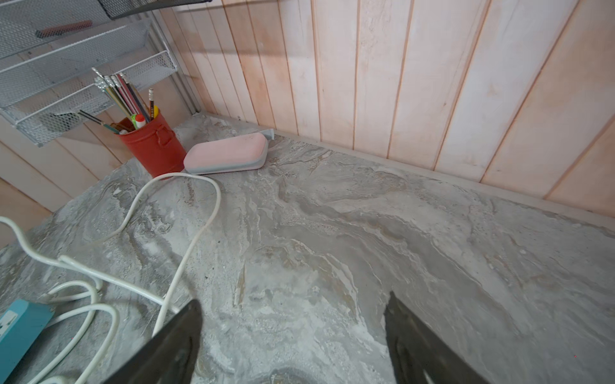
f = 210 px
(1) In this image, is the pink case narrower than 4 centimeters?
Solution: no
(2) Roughly how long would you say the pink case is?
Solution: Taking its longest dimension, the pink case measures about 17.6 centimeters.
(3) Depth of the pink case from the viewer?
Solution: The pink case sits 42.5 centimeters from the camera.
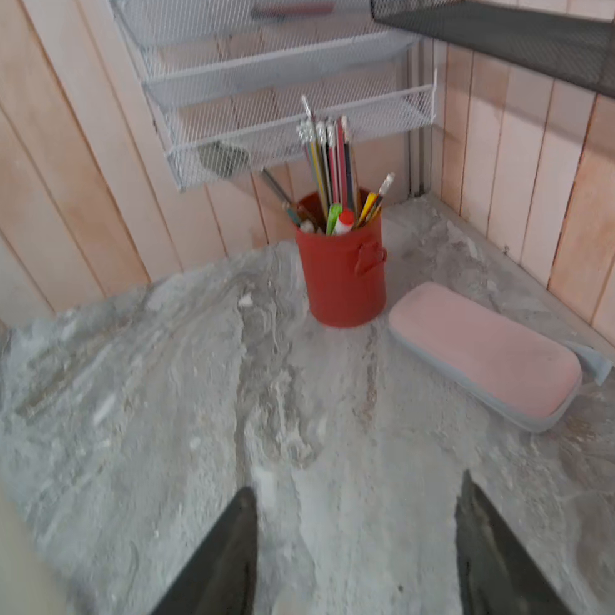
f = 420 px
(4) Depth of the red pencil cup from the viewer?
Solution: The red pencil cup sits 42.3 centimeters from the camera.
